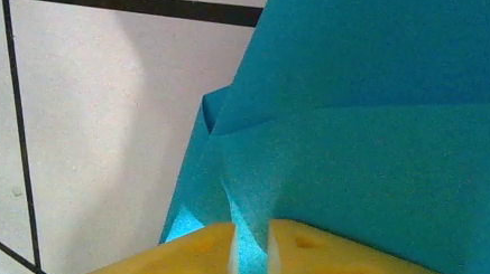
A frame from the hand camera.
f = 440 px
**Question:** left or right of the jaws: the paper near 423,87
Format: JSON
**Answer:** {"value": "right"}

**Question:** My hand camera: how far up or down to the paper near 423,87 from my aim in mm? No need to be exact. Format: JSON Use signs: + is down.
**Answer:** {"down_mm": -42}

